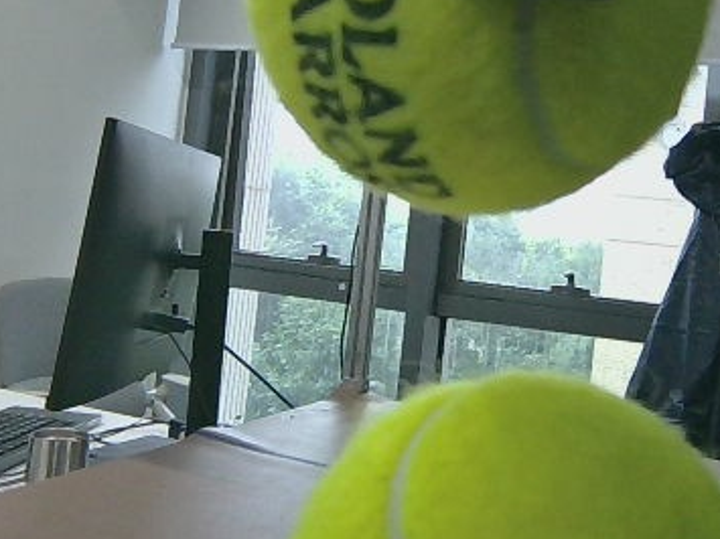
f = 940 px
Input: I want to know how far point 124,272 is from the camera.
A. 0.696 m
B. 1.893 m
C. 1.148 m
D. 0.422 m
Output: C. 1.148 m
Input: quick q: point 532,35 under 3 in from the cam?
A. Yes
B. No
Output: B. No
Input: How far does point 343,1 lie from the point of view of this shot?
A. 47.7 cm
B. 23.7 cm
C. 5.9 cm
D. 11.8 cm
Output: D. 11.8 cm
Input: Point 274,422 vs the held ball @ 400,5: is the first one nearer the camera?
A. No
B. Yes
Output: A. No
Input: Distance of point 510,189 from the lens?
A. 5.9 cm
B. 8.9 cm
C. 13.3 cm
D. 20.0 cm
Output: C. 13.3 cm
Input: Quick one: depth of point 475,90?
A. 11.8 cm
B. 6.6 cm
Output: A. 11.8 cm
